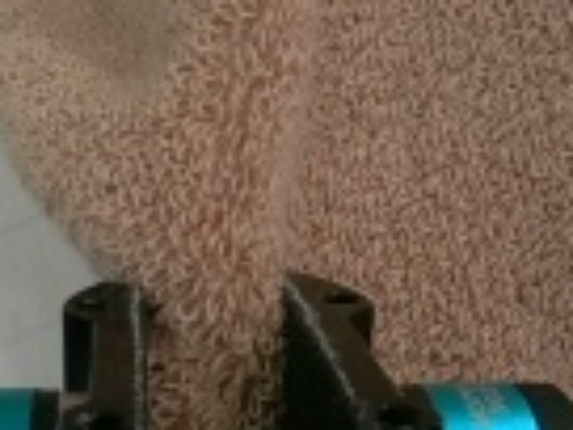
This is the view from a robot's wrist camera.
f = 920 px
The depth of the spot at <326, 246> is 127 millimeters.
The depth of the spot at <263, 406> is 100 millimeters.
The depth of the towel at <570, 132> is 129 millimeters.
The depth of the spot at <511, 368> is 119 millimeters.
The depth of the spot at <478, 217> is 130 millimeters.
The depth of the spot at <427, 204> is 132 millimeters.
